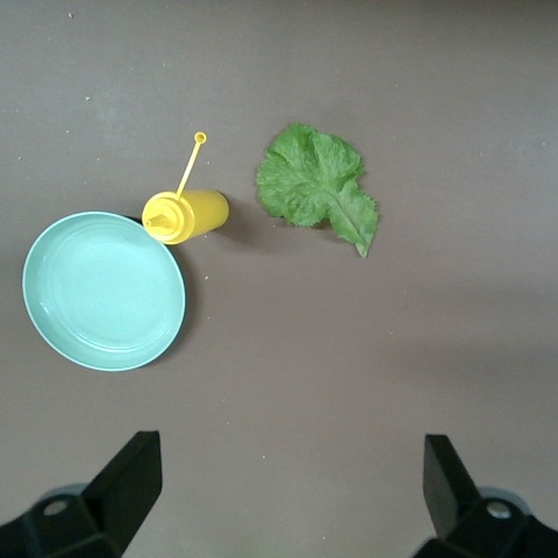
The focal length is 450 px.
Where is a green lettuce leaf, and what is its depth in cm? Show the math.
Location: (308, 173)
Endpoints: (264, 158), (375, 208)
Apparent span = sqrt((375 - 264)**2 + (208 - 158)**2) = 122 px
Real span ~ 14.3 cm
Depth = focal length * real span / apparent span = 450 * 14.3 / 122 = 52.7 cm
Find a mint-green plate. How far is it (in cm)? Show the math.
Location: (105, 297)
Endpoints: (38, 237), (168, 347)
Apparent span = sqrt((168 - 38)**2 + (347 - 237)**2) = 170 px
Real span ~ 19.9 cm
Depth = focal length * real span / apparent span = 450 * 19.9 / 170 = 52.7 cm
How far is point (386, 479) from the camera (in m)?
0.61
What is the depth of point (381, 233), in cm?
54.4
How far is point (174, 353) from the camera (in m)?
0.58
